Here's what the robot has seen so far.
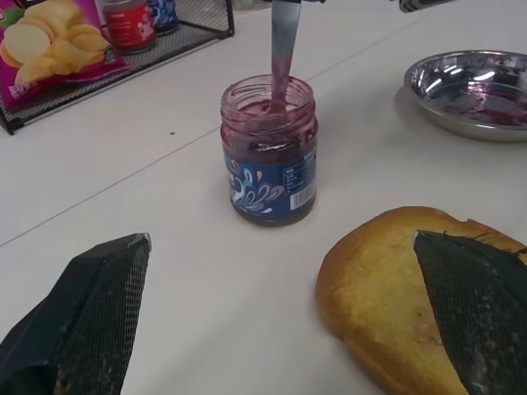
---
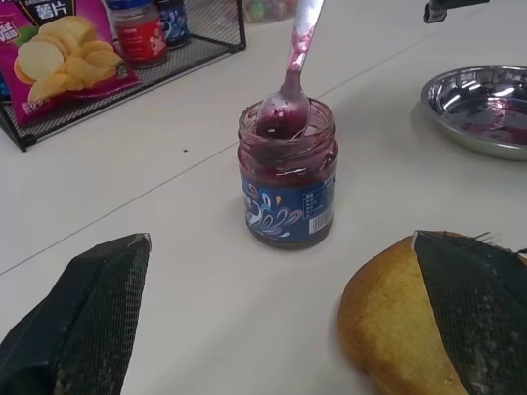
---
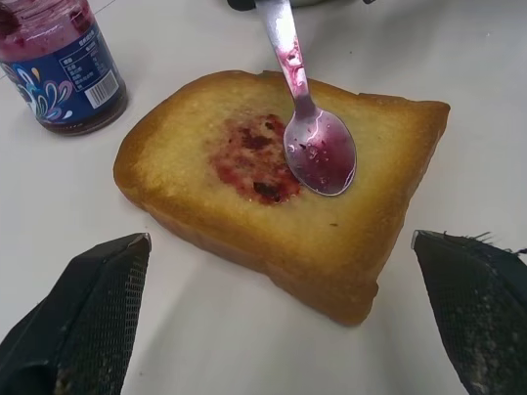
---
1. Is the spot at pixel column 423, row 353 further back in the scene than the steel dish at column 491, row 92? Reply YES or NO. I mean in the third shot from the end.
NO.
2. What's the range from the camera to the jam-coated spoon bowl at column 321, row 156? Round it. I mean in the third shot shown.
0.16 metres.
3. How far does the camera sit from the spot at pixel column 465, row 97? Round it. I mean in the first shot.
0.34 metres.
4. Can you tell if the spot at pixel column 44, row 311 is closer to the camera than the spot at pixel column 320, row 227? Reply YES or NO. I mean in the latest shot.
YES.
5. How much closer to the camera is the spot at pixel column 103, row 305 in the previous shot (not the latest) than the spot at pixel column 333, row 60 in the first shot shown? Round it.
0.36 metres.
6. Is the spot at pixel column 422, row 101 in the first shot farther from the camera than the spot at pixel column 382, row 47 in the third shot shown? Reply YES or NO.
YES.
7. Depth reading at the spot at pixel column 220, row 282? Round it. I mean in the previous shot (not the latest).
0.22 metres.
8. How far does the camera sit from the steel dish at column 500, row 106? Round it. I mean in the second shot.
0.34 metres.
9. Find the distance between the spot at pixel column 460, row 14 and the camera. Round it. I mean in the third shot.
0.26 metres.
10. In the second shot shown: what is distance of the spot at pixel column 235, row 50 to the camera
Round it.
0.50 metres.
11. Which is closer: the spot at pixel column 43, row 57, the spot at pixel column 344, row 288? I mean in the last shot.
The spot at pixel column 344, row 288.
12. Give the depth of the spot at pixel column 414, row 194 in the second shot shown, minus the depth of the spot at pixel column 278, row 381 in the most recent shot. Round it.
0.14 metres.
